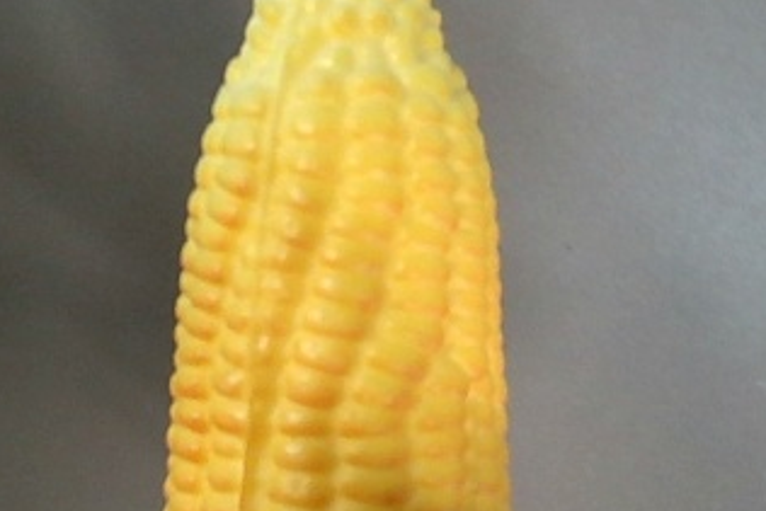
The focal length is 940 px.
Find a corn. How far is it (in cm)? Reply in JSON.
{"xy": [340, 458], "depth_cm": 10.1}
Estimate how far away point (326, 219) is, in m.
0.102
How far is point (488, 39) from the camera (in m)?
0.293
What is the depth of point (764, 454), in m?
0.317
